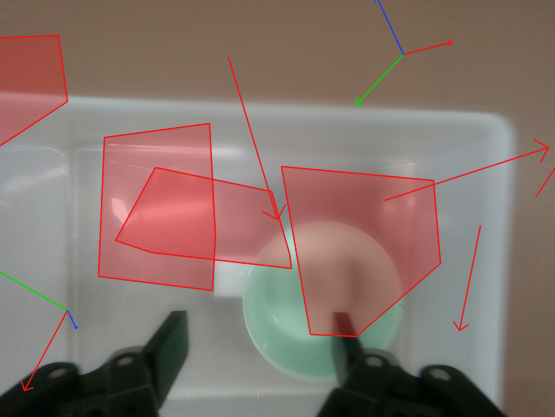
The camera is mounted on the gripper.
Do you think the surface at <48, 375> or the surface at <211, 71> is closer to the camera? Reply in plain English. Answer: The closer one is the surface at <48, 375>.
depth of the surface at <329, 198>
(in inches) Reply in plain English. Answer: Looks like 11.5 inches.
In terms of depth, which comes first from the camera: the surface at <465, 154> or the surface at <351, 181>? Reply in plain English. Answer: The nearer one is the surface at <465, 154>.
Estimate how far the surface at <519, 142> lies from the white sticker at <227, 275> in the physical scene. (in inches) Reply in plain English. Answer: I get 11.4 inches.
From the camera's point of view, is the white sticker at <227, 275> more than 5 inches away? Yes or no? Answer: Yes
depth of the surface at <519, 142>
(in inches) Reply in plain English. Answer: Looks like 11.9 inches.
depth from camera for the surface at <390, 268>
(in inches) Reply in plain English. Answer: I'd estimate 10.1 inches.
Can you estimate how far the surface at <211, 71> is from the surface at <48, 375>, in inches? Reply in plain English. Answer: Somewhere around 9.8 inches.
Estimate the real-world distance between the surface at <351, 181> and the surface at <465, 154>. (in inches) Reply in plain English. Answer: About 3.6 inches.
